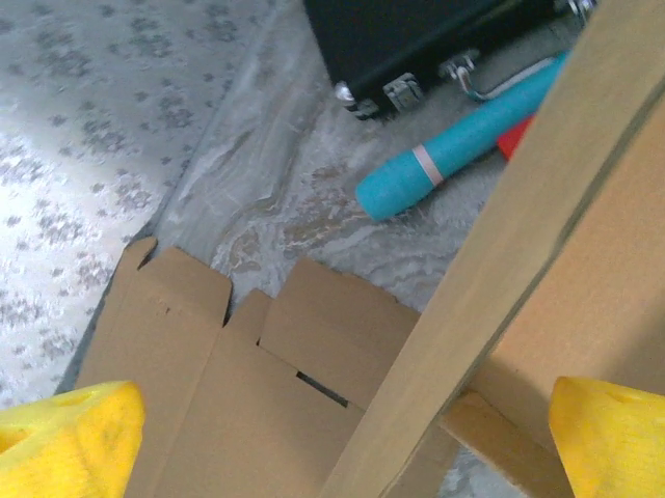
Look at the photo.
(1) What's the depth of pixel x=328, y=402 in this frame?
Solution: about 14.8 inches
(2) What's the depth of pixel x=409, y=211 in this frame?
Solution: about 14.7 inches
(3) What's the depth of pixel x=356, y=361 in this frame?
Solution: about 14.4 inches
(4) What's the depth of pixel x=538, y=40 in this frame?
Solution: about 13.3 inches
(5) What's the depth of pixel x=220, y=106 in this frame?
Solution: about 20.0 inches
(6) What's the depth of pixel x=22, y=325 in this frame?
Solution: about 19.1 inches
